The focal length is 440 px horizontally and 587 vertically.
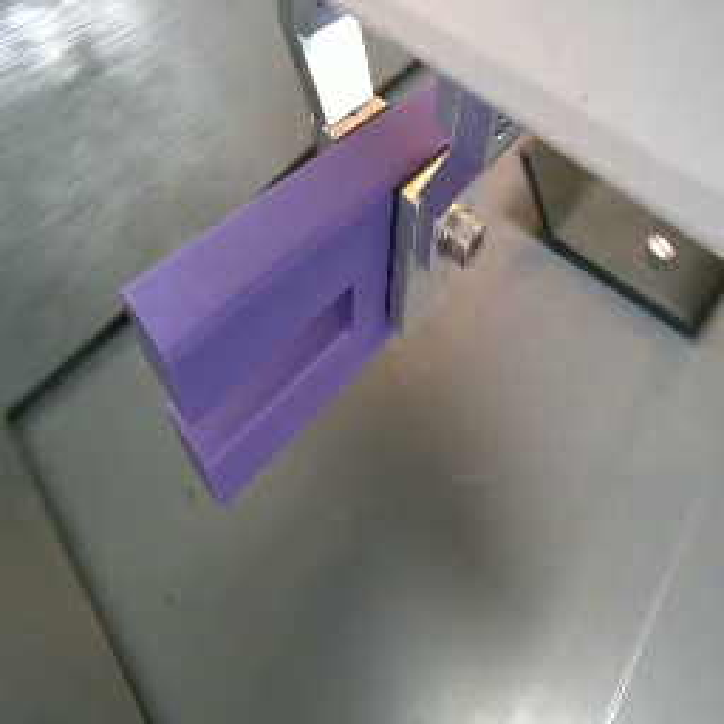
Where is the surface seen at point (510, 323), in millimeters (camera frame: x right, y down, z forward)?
(79, -16, 224)

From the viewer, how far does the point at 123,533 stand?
0.620 feet

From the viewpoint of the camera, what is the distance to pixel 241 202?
0.265 meters

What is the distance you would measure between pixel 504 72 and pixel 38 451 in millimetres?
234

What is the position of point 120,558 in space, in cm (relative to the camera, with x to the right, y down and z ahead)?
(-9.8, 6.1, 18.4)

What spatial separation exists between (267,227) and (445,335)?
0.442 feet

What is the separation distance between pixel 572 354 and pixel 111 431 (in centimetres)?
22.4

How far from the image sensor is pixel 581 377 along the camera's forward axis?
0.207m

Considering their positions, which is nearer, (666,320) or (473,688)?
(473,688)

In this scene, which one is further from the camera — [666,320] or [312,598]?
[666,320]

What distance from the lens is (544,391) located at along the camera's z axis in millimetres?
205

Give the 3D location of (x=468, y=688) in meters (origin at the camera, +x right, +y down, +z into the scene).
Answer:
(0.040, 0.085, 0.155)

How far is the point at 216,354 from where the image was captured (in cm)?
10.0

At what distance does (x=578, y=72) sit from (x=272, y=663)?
0.164 m

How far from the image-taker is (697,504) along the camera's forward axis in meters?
0.177

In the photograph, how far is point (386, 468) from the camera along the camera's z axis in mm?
194

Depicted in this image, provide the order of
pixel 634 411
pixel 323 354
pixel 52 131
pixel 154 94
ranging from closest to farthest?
pixel 323 354
pixel 634 411
pixel 52 131
pixel 154 94

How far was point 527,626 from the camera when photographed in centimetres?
16.2

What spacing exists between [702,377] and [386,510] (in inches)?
6.06

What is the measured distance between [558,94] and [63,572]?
0.201 metres

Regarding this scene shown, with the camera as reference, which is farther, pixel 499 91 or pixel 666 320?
pixel 666 320

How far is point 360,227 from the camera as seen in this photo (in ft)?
0.386

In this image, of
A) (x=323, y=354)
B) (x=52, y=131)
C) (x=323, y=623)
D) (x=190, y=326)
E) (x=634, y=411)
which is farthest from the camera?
(x=52, y=131)
